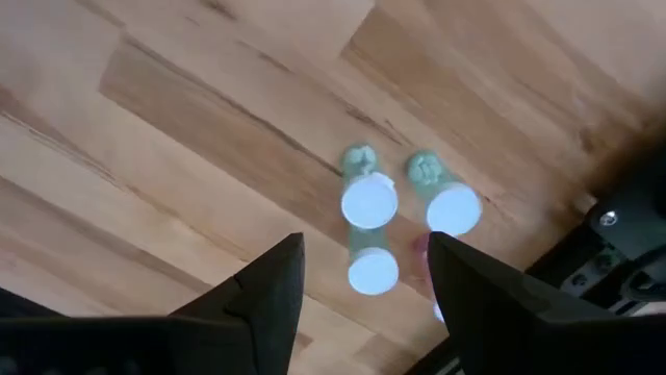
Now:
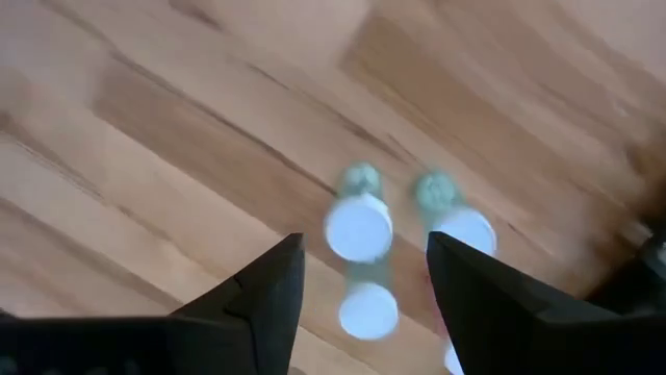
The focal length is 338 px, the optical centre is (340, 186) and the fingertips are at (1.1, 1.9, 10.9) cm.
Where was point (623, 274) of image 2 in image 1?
[573, 237]
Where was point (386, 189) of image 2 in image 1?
[382, 166]
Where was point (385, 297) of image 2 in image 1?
[388, 259]
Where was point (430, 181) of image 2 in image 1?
[421, 160]
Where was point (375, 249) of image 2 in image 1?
[384, 219]
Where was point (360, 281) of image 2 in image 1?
[367, 246]
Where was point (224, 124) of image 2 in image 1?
[234, 108]
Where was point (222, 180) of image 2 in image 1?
[231, 161]
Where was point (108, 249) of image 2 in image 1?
[116, 226]
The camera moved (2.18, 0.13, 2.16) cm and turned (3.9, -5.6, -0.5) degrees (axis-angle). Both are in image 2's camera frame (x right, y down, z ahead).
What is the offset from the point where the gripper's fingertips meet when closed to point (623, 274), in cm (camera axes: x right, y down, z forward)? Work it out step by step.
In image 1: (573, 237)
Lens distortion: small
Without the rotation = (573, 237) rotated by (-3.9, 5.6, 0.5) degrees = (629, 268)
Shift in x = 629 − 623 = 6 px, too small to triangulate
Depth by eye ≈ 19.2 cm
Right of the camera ≈ 16.4 cm
Down from the camera ≈ 5.1 cm
From the fingertips = (right, down, depth) − fingertips = (16.4, 5.1, 19.2) − (1.1, 1.9, 10.9) = (15.3, 3.2, 8.3) cm
Between the fingers? no
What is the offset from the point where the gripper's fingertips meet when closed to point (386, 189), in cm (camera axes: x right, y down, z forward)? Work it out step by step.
In image 1: (382, 166)
Lens distortion: small
Without the rotation = (382, 166) rotated by (-3.9, 5.6, 0.5) degrees = (416, 189)
Shift in x = 416 − 386 = 30 px
Pixels from centre = 416 − 340 = 76 px
Depth = (focal length × move right − pixels from centre × move ahead) / shift = (338 × 2.18 − 76 × 2.16) / 30 = (736.84 − 164.16) / 30 = 572.68 / 30 = 19.1 cm
Right of the camera = (x − centre x) × depth / focal length = (386 − 340) × 19.1 / 338 = 2.6 cm
Down from the camera = (y − centre y) × depth / focal length = (189 − 186) × 19.1 / 338 = 0.2 cm
From the fingertips = (right, down, depth) − fingertips = (2.6, 0.2, 19.1) − (1.1, 1.9, 10.9) = (1.5, -1.7, 8.2) cm
Between the fingers? no
